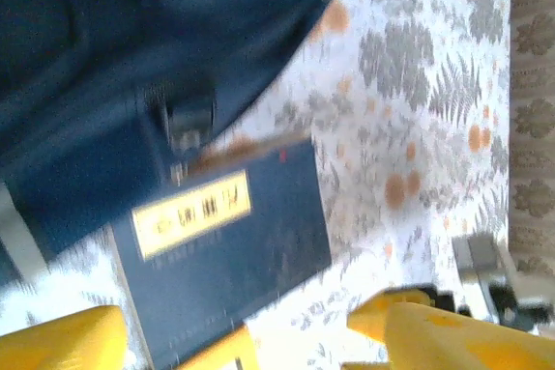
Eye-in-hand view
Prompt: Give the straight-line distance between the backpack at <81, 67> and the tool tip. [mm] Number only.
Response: 105

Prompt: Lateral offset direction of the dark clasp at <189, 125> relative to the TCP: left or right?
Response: left

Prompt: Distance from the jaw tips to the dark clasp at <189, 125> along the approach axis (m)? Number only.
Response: 0.127

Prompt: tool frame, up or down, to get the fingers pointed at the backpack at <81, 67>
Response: up

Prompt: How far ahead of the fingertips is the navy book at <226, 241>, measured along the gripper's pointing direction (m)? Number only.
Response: 0.165

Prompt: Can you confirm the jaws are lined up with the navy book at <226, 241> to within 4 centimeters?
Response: No.

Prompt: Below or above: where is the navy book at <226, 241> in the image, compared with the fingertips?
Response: Above.

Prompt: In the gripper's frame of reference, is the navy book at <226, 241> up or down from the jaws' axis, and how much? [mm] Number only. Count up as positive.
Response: -90

